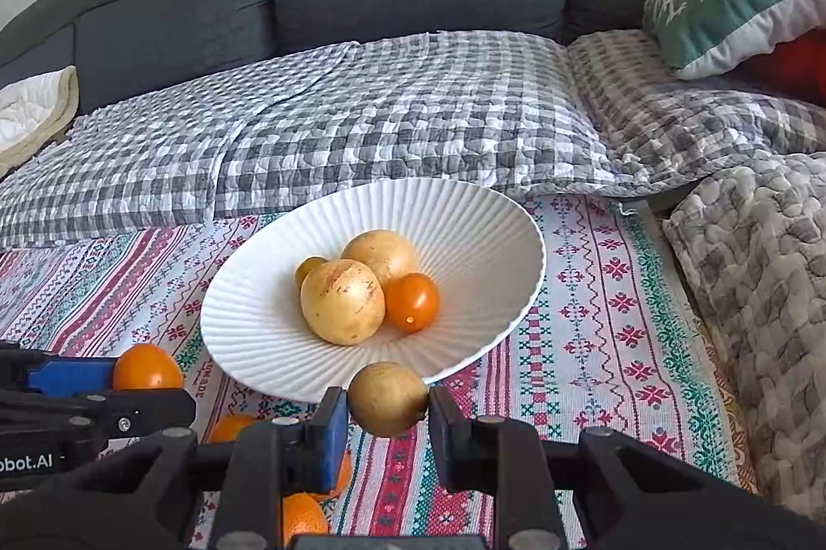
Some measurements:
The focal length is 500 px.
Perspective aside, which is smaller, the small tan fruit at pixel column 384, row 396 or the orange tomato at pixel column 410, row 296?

The small tan fruit.

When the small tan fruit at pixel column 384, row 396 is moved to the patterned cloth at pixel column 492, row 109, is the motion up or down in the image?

Up.

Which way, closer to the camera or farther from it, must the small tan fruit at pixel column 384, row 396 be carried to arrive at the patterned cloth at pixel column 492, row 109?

Farther.

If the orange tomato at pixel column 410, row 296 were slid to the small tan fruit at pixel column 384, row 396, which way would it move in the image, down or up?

Down.

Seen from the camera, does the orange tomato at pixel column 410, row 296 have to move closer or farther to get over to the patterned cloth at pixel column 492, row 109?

Farther.

